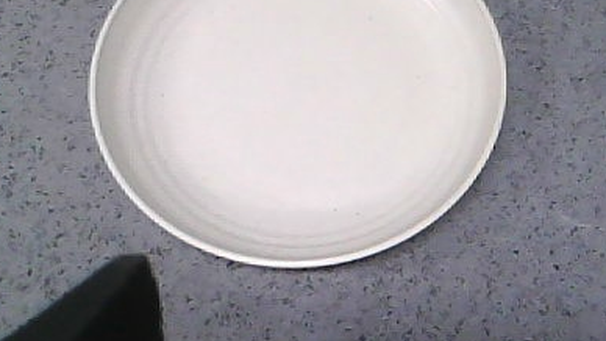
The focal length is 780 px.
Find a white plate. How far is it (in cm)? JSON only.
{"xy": [299, 72], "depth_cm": 39.4}
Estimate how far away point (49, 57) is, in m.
0.40
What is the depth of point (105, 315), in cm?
10.0
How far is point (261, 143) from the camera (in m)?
0.38
